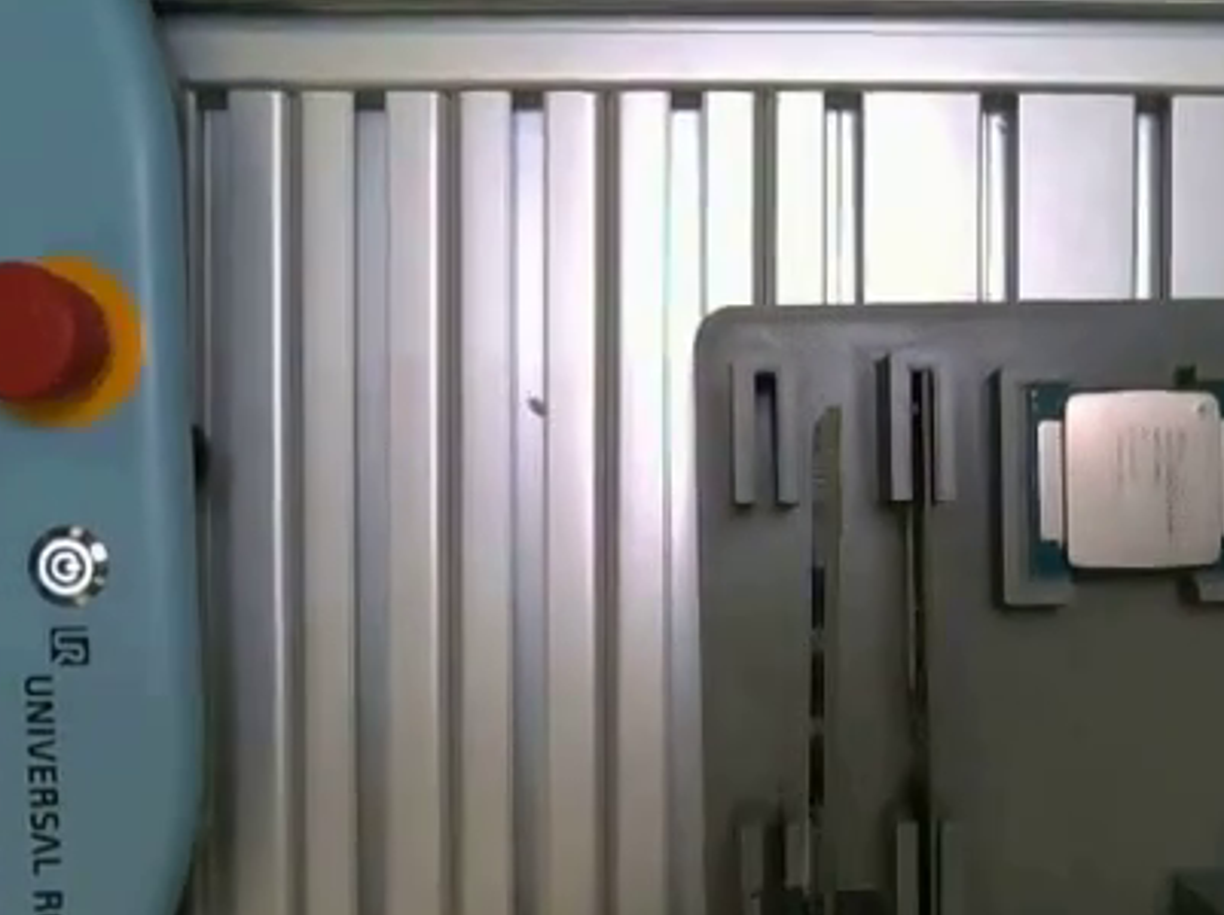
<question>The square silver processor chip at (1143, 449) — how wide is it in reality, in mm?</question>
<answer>I'd put it at 38 millimetres.</answer>
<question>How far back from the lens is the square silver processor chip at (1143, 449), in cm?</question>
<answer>Roughly 28.5 centimetres from the viewpoint.</answer>
